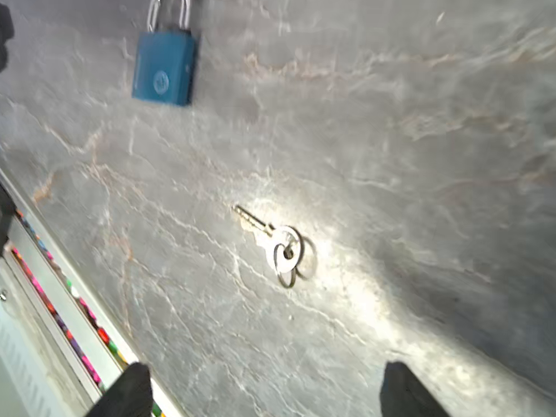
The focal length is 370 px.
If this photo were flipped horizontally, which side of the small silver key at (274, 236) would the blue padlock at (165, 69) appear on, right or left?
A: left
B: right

B

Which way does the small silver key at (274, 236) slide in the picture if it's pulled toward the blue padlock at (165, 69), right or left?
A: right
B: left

B

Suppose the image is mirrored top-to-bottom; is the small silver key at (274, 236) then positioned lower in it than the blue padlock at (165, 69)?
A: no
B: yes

A

